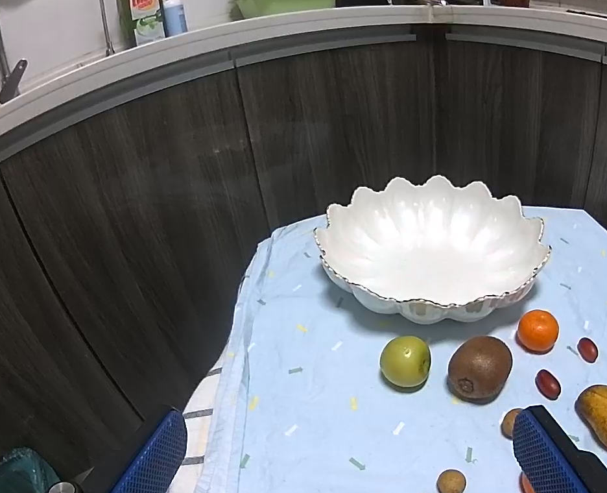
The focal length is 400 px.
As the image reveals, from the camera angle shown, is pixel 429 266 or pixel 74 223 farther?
pixel 74 223

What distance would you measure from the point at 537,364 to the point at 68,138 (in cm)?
65.6

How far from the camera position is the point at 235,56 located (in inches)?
22.69

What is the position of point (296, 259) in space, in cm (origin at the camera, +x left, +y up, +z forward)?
(1.0, -1.8, 55.3)

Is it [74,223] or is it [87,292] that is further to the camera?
[87,292]

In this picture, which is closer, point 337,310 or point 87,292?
point 337,310

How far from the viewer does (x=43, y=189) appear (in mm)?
497

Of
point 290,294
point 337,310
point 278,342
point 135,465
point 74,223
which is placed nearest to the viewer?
point 135,465

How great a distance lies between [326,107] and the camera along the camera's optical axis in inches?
27.44

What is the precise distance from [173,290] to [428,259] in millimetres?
434

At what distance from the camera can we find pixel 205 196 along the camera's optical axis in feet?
2.12

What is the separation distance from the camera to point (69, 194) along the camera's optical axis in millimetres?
523

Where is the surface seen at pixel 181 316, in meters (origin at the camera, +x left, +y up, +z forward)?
(0.226, -0.124, 0.707)

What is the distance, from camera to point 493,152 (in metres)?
0.73

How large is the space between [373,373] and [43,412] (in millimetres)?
644

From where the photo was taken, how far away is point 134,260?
2.031ft

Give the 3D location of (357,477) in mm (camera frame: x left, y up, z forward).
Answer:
(-40, -183, 278)

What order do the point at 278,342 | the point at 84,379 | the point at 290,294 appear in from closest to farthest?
the point at 278,342 < the point at 290,294 < the point at 84,379

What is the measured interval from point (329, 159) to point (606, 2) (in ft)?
2.98

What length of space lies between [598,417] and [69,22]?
1192mm

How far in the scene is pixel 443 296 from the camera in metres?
0.44

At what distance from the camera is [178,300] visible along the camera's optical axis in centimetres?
68.9

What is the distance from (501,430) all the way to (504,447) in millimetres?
18
